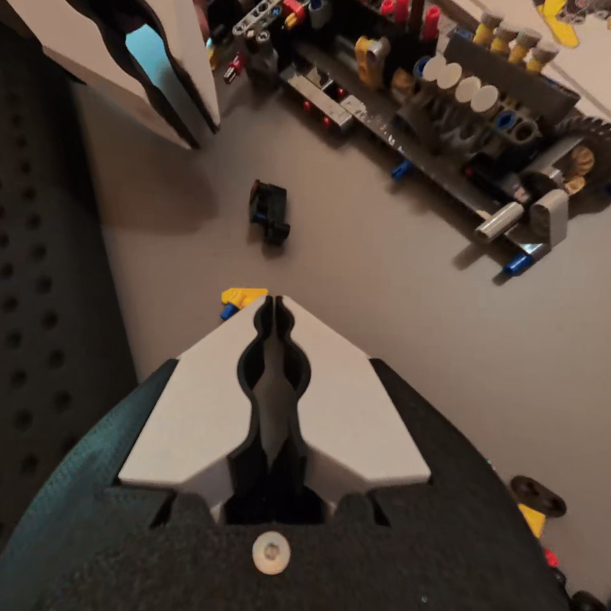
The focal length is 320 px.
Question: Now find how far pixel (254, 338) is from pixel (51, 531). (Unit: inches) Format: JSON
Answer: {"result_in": 2.6}

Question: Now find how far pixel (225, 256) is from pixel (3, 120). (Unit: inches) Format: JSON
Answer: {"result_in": 7.4}

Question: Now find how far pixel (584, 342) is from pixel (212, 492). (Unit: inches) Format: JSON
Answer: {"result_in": 5.6}

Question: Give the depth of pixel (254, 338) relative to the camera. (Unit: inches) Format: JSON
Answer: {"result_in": 4.0}

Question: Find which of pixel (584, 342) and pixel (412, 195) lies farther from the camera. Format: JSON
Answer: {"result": "pixel (412, 195)"}

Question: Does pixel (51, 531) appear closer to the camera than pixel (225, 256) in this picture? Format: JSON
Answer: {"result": true}

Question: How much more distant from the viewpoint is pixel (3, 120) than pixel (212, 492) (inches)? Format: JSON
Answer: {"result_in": 5.6}

